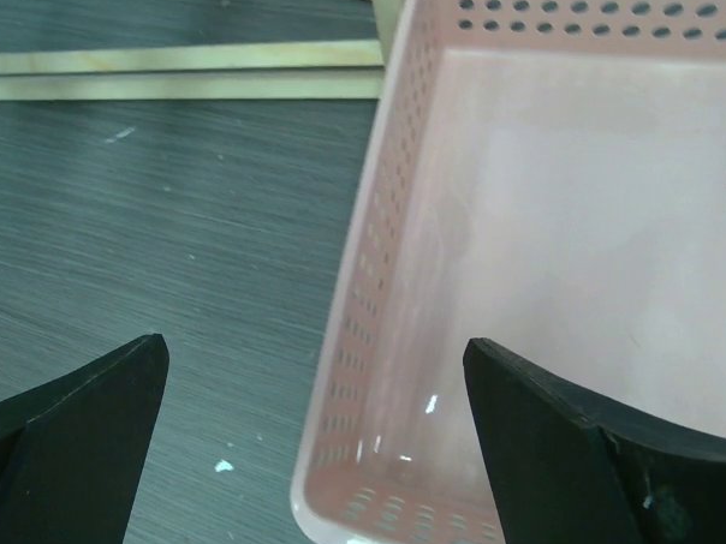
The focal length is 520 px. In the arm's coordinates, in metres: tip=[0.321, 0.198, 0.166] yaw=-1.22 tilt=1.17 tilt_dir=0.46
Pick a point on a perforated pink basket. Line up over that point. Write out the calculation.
Perforated pink basket: at (595, 214)
Going straight down, the gripper lands at: (380, 392)
Gap right in the image: about 0.122 m
Gap up in the image: about 0.094 m
Image right, in the arm's axes = (cos(yaw), sin(yaw)) = (cos(-1.22), sin(-1.22)) = (0.344, -0.939)
Image up, in the arm's axes = (-sin(yaw), cos(yaw)) = (0.939, 0.344)
Move = gap right * image right + gap up * image up = 0.122 * (0.344, -0.939) + 0.094 * (0.939, 0.344) = (0.130, -0.082) m
Target = tip + move = (0.321, 0.198) + (0.130, -0.082) = (0.451, 0.116) m
Distance to move = sqrt(0.130^2 + (-0.082)^2) = 0.154 m
Lined up to begin with (within 0.02 m)? 0.154 >= 0.02, so no
